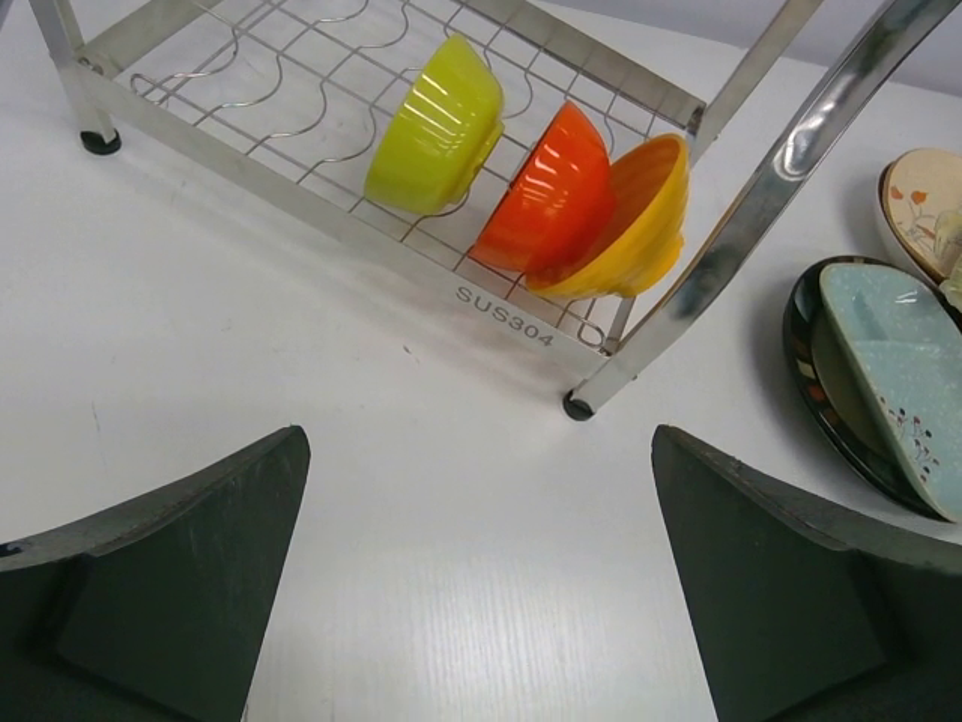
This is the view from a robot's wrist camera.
**Question:** need to line the fingers up with the yellow bowl at <445, 128>, which way, left or right?
**Answer:** left

**Question:** How much more must the gripper move forward for its fingers to be level with the yellow bowl at <445, 128> in metres?
**Answer:** 0.239

**Question:** In which direction and by how much should the end effector translate sideways to align with the orange bowl at <552, 211> in metres?
**Answer:** 0.041 to the right

**Question:** From the wrist camera view, how far is the rack at <278, 94> from the fingertips in metres?
**Answer:** 0.421

**Question:** Would the gripper have to move left or right to meet the plate at <819, 369>?
**Answer:** right

**Question:** how far in front of the tool tip is the orange bowl at <552, 211>, along the approach
I need it in metres.
**Answer:** 0.208

